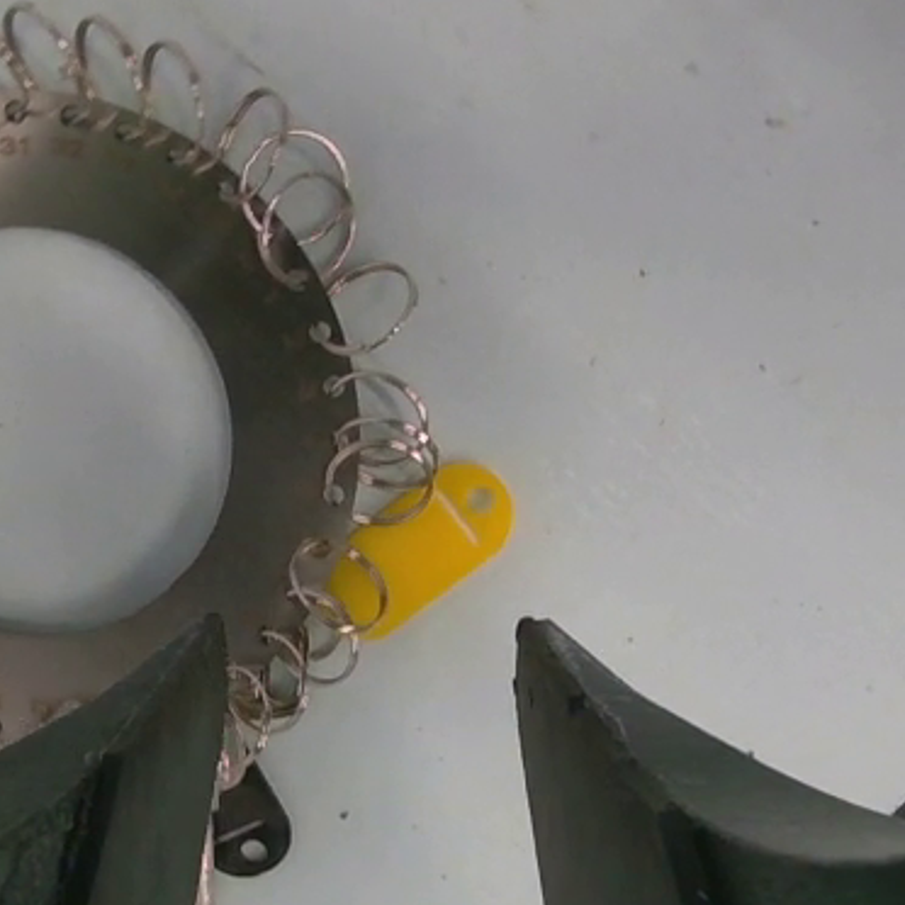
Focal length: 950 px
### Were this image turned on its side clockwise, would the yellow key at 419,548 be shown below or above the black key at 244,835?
below

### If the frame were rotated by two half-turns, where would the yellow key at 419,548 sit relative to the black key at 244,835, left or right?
right

